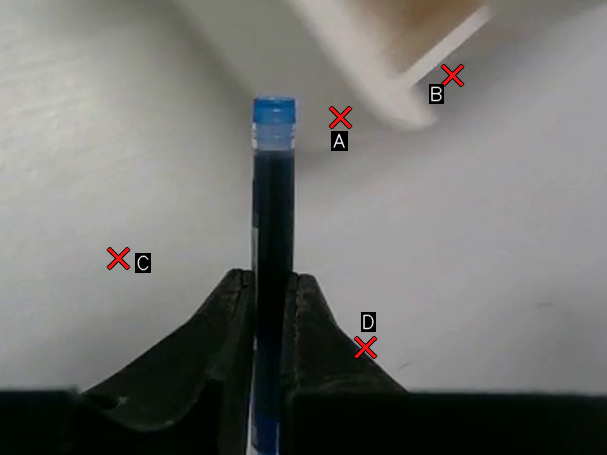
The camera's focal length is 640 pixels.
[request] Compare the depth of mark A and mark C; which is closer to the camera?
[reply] mark A
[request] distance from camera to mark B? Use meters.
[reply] 0.396 m
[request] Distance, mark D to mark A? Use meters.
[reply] 0.186 m
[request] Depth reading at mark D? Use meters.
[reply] 0.373 m
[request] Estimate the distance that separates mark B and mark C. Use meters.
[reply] 0.230 m
